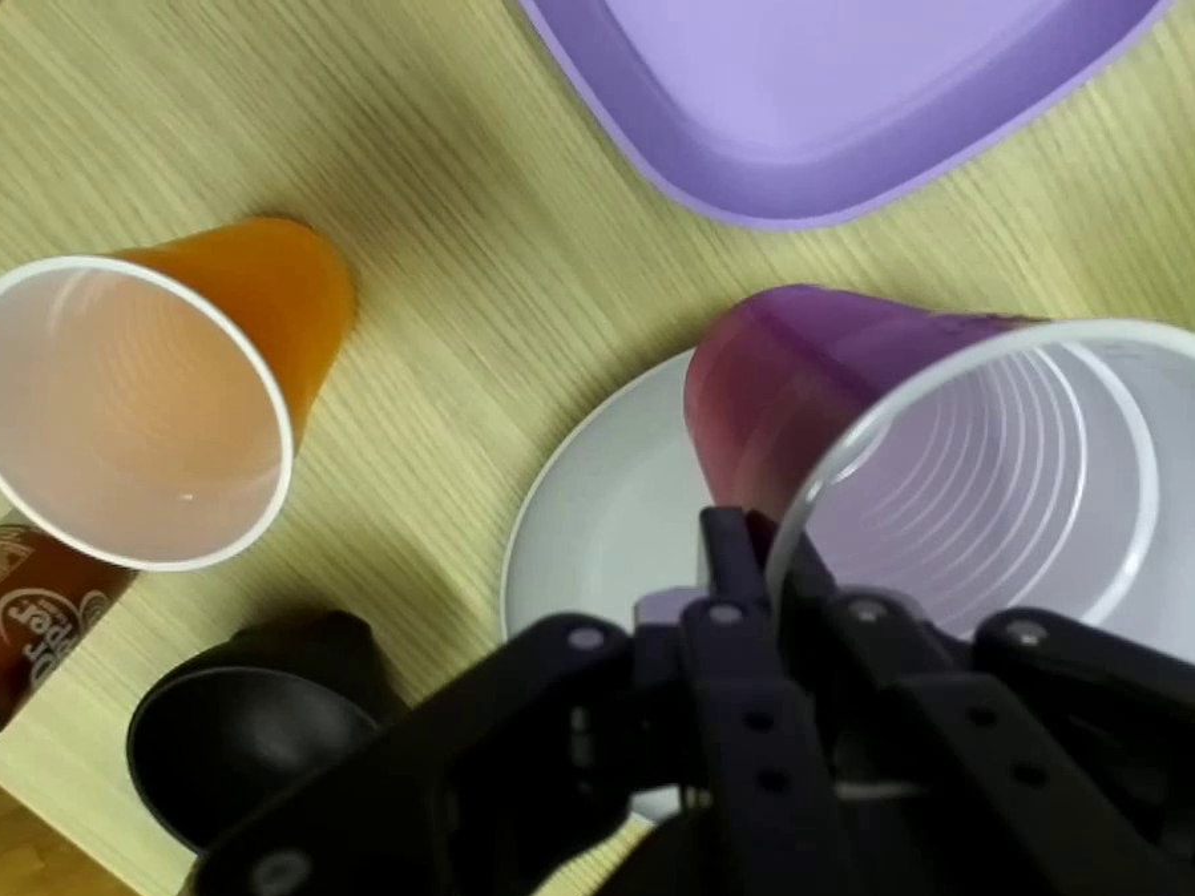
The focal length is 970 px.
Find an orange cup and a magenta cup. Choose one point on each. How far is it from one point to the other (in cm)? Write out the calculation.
Orange cup: pixel (144, 356), depth ≈ 32.3 cm
Magenta cup: pixel (1013, 460), depth ≈ 21.3 cm
Gap across the image ≈ 24.2 cm
Depth gap = 32.3 - 21.3 = 11.0 cm
Total distance = √(gap across the image² + depth gap²) = √(24.2² + 11.0²) = 26.6 cm
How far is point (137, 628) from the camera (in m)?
0.448
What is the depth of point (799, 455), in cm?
15.2
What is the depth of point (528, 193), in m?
0.339
